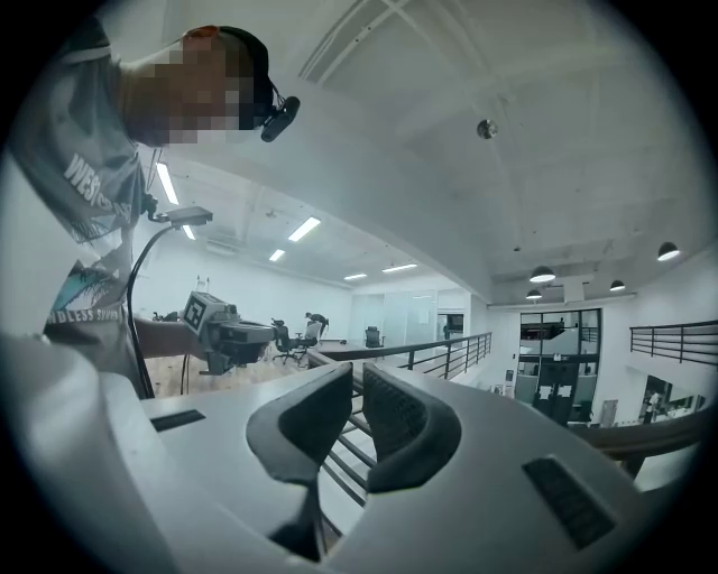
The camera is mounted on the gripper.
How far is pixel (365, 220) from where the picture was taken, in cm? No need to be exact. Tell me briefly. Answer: 153 centimeters.
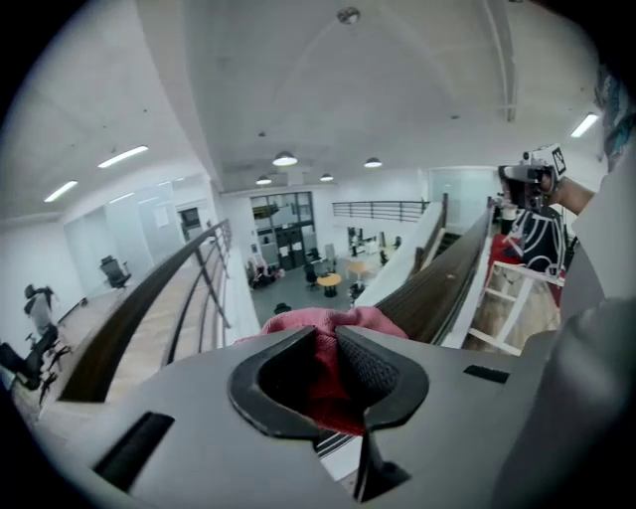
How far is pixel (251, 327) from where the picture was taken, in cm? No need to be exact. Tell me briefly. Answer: 129 centimeters.
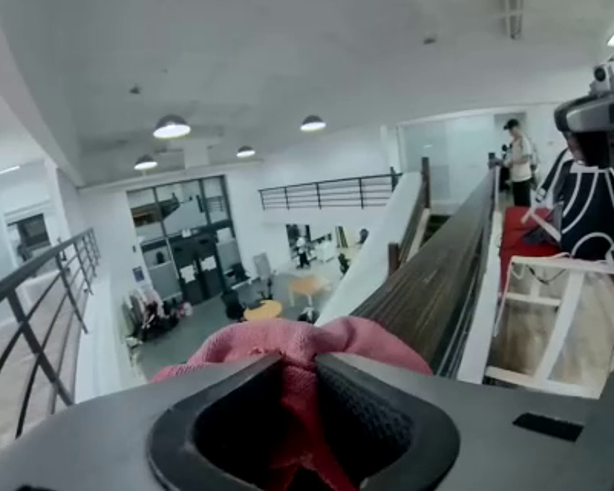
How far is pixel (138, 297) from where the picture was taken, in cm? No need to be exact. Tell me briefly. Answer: 611 centimeters.
